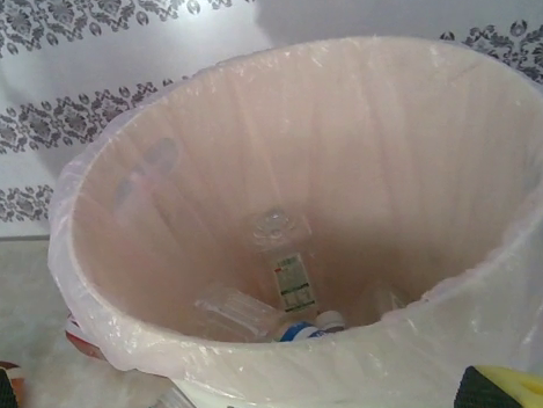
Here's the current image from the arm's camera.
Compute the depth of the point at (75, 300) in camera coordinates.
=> Roughly 21.5 cm.
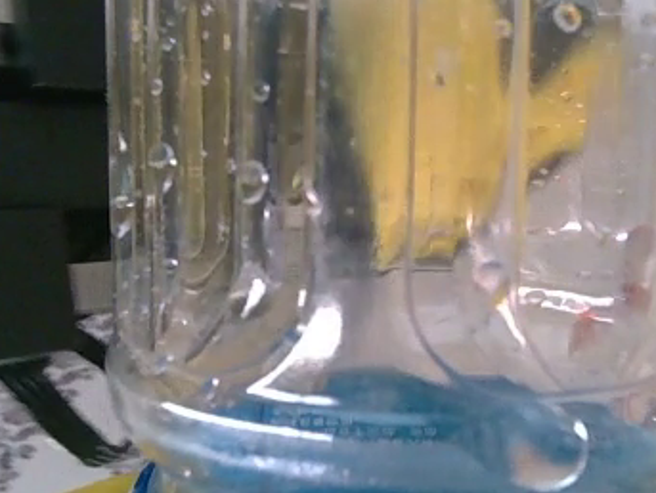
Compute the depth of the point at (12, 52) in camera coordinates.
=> Roughly 13.8 cm.
